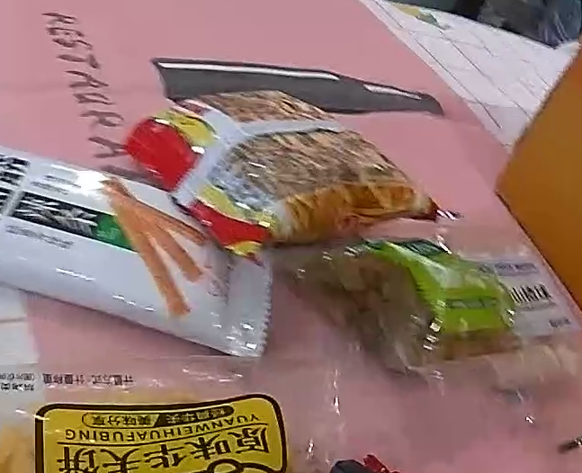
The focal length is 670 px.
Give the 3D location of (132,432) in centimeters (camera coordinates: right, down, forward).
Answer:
(-3.1, 3.9, 12.8)

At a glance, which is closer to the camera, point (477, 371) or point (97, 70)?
point (477, 371)

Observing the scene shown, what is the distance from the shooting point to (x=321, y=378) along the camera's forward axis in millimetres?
210

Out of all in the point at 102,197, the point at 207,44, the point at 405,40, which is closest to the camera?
the point at 102,197

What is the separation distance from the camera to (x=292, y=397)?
0.200 m

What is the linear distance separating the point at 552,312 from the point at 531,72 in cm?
35.2

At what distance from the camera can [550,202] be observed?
318 millimetres

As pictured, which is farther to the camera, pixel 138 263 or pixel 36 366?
pixel 138 263

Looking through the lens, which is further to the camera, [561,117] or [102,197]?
[561,117]

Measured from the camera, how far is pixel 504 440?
224mm

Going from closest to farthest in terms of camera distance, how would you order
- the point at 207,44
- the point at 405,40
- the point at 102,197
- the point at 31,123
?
the point at 102,197 < the point at 31,123 < the point at 207,44 < the point at 405,40

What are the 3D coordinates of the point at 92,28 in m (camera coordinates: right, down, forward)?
(-0.098, -0.110, 0.326)

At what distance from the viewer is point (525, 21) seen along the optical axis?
227.1cm

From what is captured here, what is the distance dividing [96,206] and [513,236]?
0.683 feet

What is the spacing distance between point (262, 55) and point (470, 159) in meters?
0.128

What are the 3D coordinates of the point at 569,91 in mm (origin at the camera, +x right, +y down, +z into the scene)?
(138, -72, 302)

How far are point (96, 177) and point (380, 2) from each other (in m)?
0.363

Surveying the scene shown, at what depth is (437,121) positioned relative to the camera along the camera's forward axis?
1.273 ft

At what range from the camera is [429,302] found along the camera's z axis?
20.1cm

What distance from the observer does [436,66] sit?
0.455m

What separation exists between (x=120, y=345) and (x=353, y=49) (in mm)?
292

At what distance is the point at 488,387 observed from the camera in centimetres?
23.9

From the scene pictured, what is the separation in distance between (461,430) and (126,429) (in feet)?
0.436
